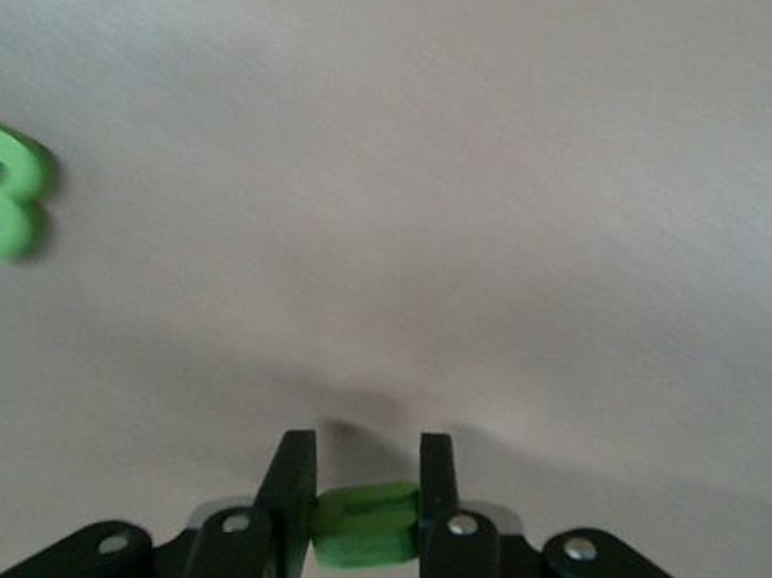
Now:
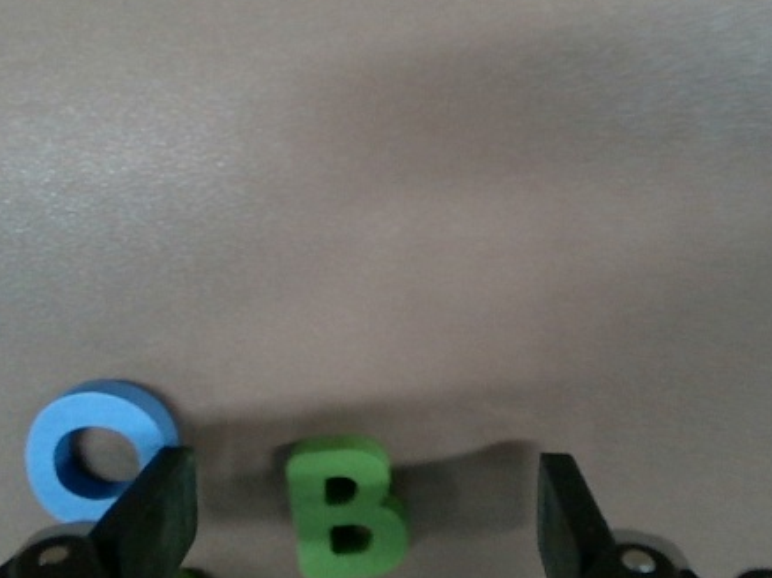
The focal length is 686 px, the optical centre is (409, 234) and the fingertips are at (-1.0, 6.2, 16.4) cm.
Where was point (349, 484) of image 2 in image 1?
out of view
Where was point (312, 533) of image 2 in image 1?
out of view
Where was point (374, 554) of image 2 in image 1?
out of view
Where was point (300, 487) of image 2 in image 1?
out of view
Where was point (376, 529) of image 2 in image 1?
[0, 221]
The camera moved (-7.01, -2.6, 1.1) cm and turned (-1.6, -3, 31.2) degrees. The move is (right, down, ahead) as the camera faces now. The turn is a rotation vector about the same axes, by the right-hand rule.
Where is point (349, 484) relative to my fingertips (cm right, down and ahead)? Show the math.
Same point in image 1: out of view, so can't triangulate
Estimated depth ≈ 15.6 cm
Right of the camera = (x - centre x) × depth / focal length = (349 - 409) × 15.6 / 686 = -1.4 cm
Down from the camera = (y - centre y) × depth / focal length = (484 - 234) × 15.6 / 686 = 5.7 cm
From the fingertips = (right, down, depth) - fingertips = (-1.4, 5.7, 15.6) - (-1.0, 6.2, 16.4) = (-0.4, -0.5, -0.8) cm
Between the fingers? yes
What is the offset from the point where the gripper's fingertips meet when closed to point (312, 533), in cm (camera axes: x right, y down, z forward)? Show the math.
Same point in image 1: out of view, so can't triangulate
Estimated depth ≈ 15.2 cm
Right of the camera = (x - centre x) × depth / focal length = (312 - 409) × 15.2 / 686 = -2.1 cm
Down from the camera = (y - centre y) × depth / focal length = (533 - 234) × 15.2 / 686 = 6.6 cm
From the fingertips = (right, down, depth) - fingertips = (-2.1, 6.6, 15.2) - (-1.0, 6.2, 16.4) = (-1.1, 0.4, -1.2) cm
Between the fingers? yes
